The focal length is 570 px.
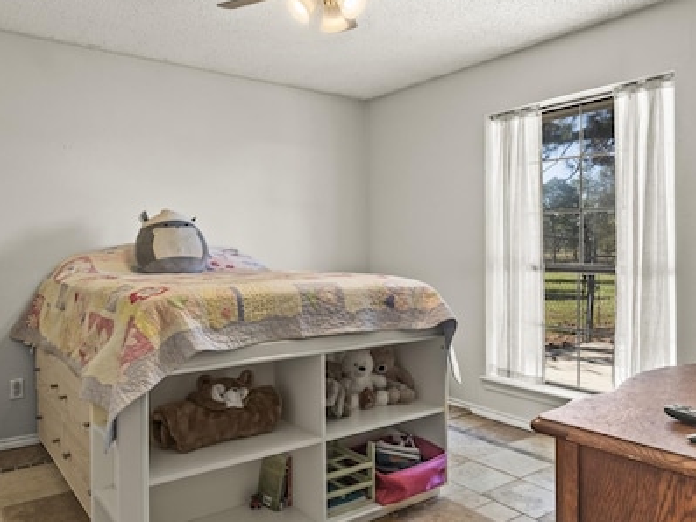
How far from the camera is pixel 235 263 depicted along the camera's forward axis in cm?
358

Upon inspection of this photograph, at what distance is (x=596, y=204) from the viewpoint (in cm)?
350

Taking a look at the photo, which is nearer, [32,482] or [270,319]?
[270,319]

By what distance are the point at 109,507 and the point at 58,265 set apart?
1847 mm

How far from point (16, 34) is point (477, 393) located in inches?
146

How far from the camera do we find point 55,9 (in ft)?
9.66

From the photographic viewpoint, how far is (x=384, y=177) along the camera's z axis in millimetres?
4757

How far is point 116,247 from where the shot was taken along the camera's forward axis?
11.6 ft

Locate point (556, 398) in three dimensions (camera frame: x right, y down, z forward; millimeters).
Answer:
(1237, 815, 3511)

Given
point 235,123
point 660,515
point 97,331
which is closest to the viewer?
point 660,515

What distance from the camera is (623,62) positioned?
3.16 metres

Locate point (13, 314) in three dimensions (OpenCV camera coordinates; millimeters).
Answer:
(-1942, 308, 3279)

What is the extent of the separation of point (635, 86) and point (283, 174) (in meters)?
2.45

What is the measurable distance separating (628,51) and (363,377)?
89.1 inches

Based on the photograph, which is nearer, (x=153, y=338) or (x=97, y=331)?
(x=153, y=338)

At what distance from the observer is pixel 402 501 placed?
8.23 ft

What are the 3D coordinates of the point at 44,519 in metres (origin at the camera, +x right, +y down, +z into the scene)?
(-1.28, 1.09, 2.43)

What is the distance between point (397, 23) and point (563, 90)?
3.58ft

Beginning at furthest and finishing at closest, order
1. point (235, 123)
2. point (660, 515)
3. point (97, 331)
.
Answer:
1. point (235, 123)
2. point (97, 331)
3. point (660, 515)

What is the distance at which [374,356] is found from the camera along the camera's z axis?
2809 mm

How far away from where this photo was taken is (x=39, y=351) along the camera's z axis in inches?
126

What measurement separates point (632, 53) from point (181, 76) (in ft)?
9.18

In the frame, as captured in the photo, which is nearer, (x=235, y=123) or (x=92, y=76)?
(x=92, y=76)
